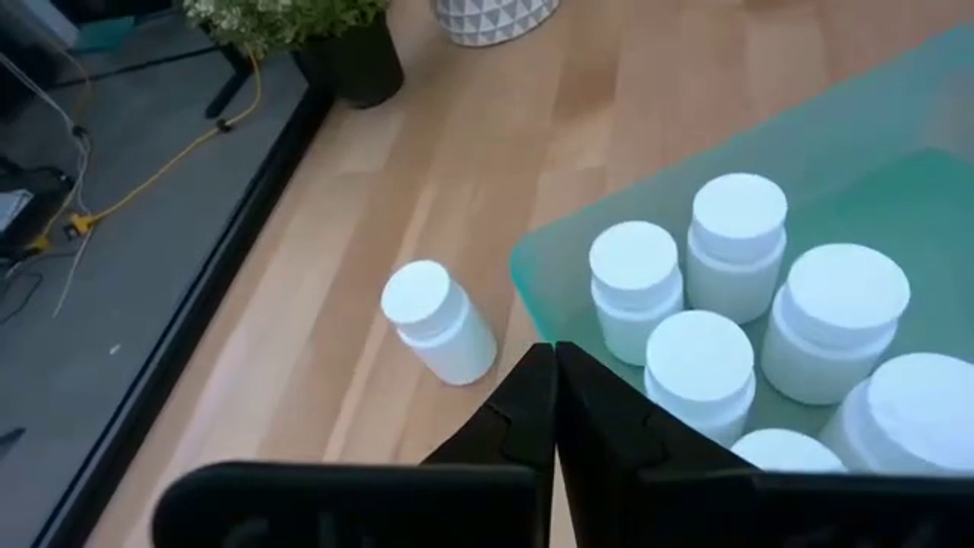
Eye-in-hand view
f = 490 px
true width of the bottle at (431, 311) (cm)	3.6
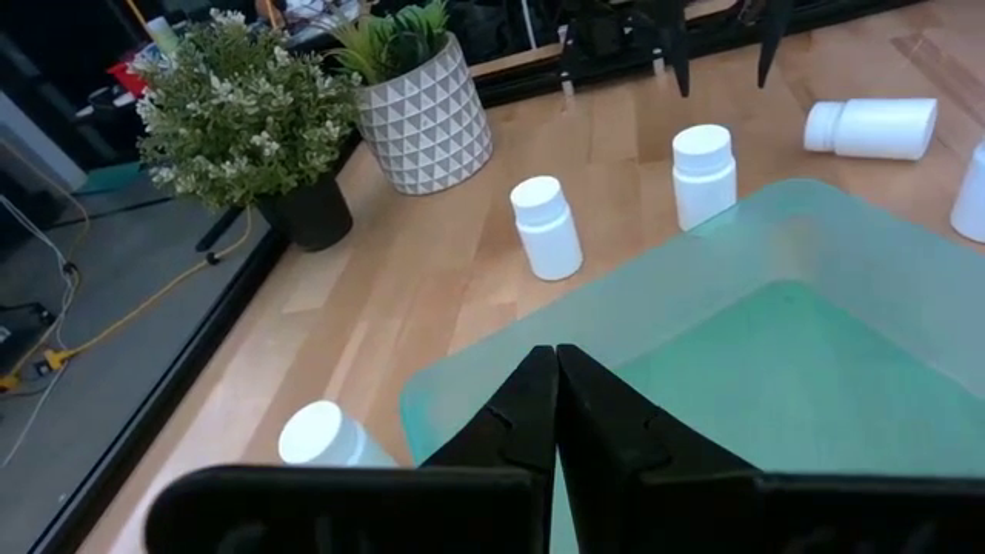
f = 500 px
true width of the white patterned pot at (422, 114) (cm)	11.8
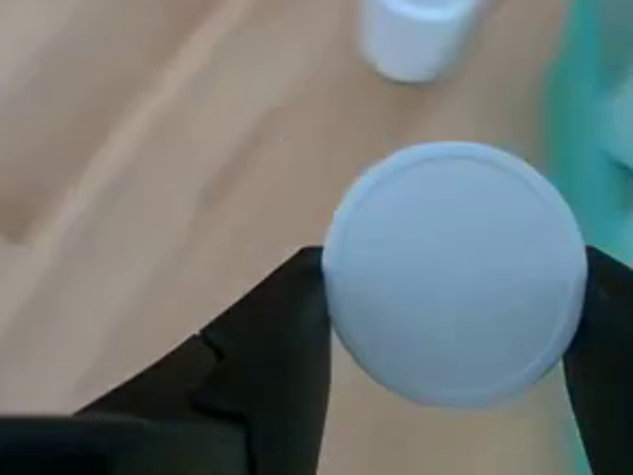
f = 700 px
true width of the cap at (454, 254) (cm)	3.4
